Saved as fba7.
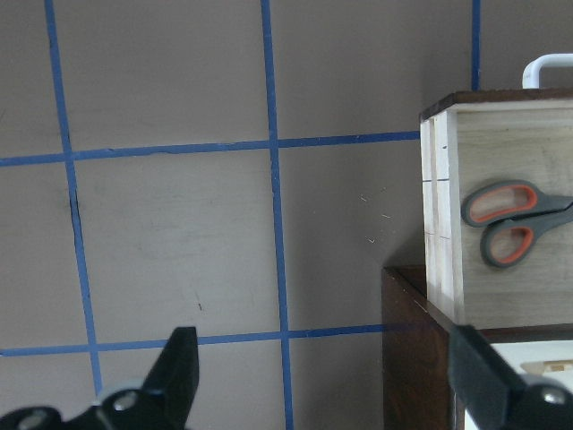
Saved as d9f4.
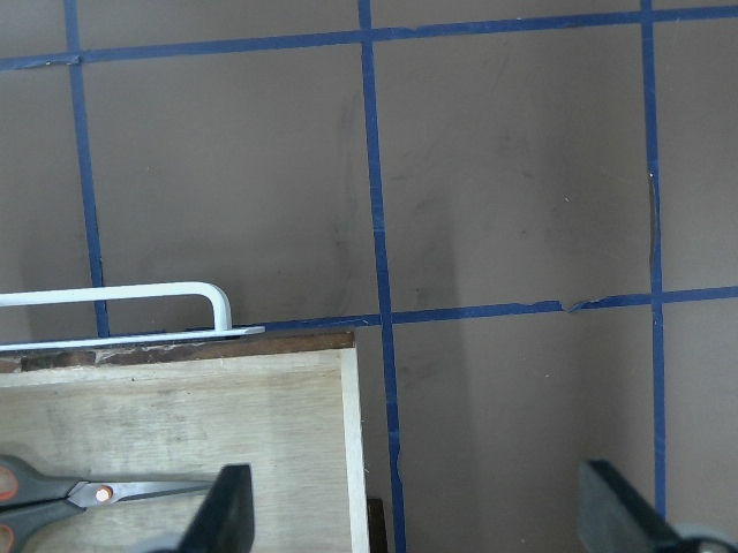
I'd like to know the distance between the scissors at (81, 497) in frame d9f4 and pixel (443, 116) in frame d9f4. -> About 15 in.
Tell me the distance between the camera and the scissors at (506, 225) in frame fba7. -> About 16 in.
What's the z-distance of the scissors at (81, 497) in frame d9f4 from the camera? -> About 14 in.
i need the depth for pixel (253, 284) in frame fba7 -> About 20 in.
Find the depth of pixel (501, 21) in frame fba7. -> About 20 in.
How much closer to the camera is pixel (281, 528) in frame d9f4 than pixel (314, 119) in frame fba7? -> 6 in.
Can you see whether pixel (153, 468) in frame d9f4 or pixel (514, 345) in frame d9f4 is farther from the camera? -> Pixel (514, 345) in frame d9f4.
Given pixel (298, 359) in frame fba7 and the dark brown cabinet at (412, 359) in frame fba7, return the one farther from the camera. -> Pixel (298, 359) in frame fba7.
